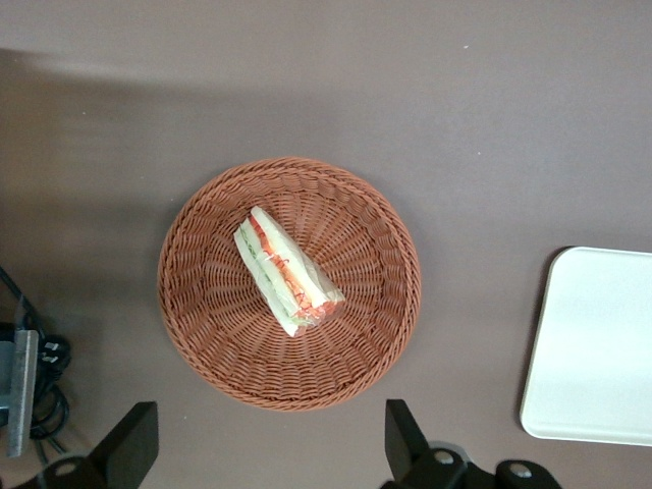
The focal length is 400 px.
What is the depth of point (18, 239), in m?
0.471
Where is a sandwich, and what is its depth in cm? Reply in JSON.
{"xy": [285, 274], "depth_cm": 38.2}
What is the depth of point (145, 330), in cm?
49.6
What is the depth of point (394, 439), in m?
0.126
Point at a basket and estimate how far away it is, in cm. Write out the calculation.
Pixel: (208, 336)
Opposite edges: (158, 284), (420, 284)
Size in the image = 420 - 158 = 262 px
Real size: about 29.0 cm
Distance = focal length * real size / size in the image = 400 * 29.0 / 262 = 44.3 cm
